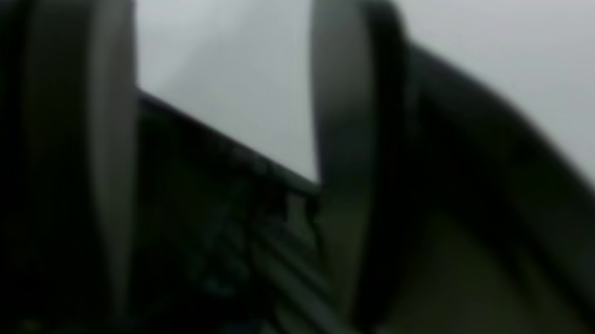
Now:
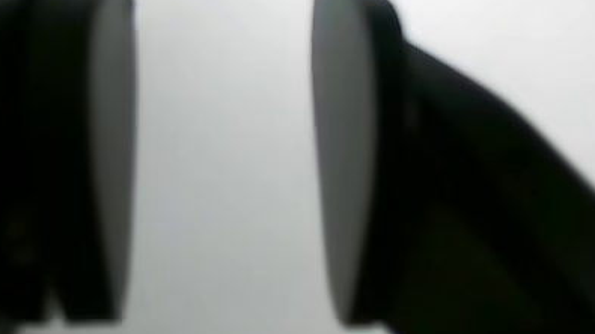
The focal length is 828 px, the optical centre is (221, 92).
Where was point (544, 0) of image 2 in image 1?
out of view
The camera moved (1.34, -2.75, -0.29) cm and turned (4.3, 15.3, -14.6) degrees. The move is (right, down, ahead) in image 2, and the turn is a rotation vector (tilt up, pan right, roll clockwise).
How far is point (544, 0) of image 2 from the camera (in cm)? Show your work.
In image 1: out of view, so can't triangulate
Depth by eye ≈ 37.0 cm
